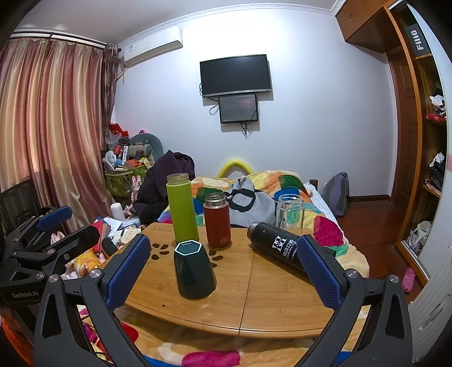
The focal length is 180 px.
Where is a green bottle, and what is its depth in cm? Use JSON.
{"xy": [178, 186], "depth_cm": 39.8}
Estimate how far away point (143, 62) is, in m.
1.73
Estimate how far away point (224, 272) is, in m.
0.33
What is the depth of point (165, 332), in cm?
22.3
